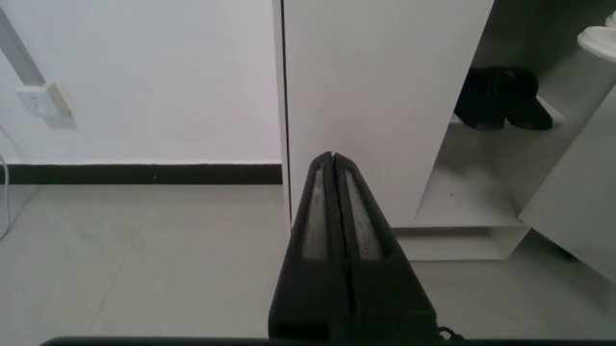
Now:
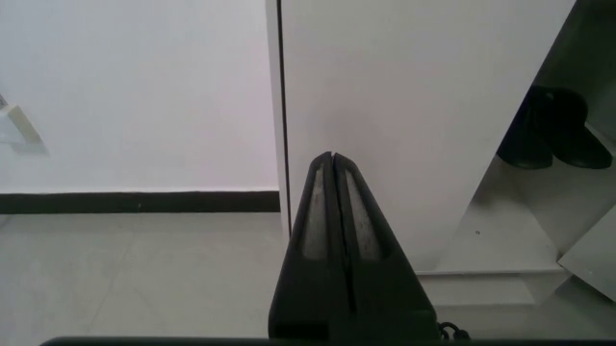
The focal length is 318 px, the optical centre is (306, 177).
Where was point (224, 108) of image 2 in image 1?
[234, 86]
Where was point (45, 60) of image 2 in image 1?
[82, 42]
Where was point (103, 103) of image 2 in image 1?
[129, 81]
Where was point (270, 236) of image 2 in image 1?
[272, 204]
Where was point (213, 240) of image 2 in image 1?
[221, 207]
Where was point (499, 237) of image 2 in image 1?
[470, 198]
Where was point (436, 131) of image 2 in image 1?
[405, 90]
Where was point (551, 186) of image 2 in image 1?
[514, 154]
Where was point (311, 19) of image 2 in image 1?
[308, 0]
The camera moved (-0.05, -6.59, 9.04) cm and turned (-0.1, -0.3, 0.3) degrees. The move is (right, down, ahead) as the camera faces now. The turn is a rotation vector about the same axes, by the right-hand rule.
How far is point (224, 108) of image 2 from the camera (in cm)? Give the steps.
In image 1: (234, 86)
Lens distortion: small
Corrected for the turn = (234, 86) rotated by (0.1, 0.3, -0.3) degrees = (235, 86)
Parallax in y = 86 - 108 = -22 px
Pixels from centre = 86 - 177 = -91 px
Depth = (focal length * move down - pixels from centre * move ahead) / parallax = (318 * (-6.59) - (-91) * 9.04) / (-22) = (-2095.62 - (-822.64)) / (-22) = -1272.98 / (-22) = 57.9 cm
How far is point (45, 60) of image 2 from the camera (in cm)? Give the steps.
In image 1: (82, 42)
Lens distortion: small
Corrected for the turn = (82, 42) rotated by (0.1, 0.3, -0.3) degrees = (84, 43)
Parallax in x = 84 - 45 = 39 px
Pixels from centre = 84 - 306 = -222 px
Depth = (focal length * move right - pixels from centre * move ahead) / parallax = (318 * (-0.05) - (-222) * 9.04) / 39 = (-15.9 - (-2006.88)) / 39 = 1990.98 / 39 = 51.1 cm
